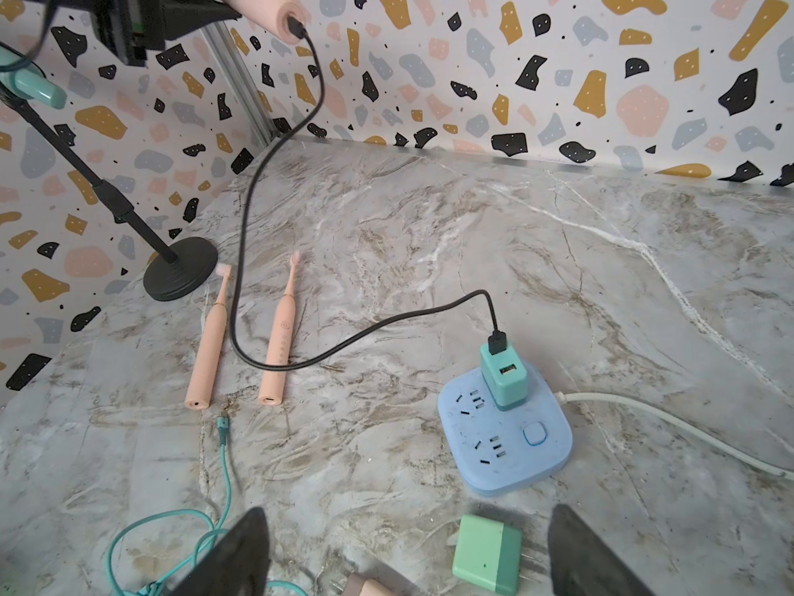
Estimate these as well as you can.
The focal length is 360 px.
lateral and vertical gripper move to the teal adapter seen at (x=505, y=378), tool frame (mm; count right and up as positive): +70, -72
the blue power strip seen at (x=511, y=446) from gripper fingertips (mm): 217
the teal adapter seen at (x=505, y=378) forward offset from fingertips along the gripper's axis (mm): 165
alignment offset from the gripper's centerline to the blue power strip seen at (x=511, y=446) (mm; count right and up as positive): +80, -127
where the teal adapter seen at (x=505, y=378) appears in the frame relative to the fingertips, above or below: above
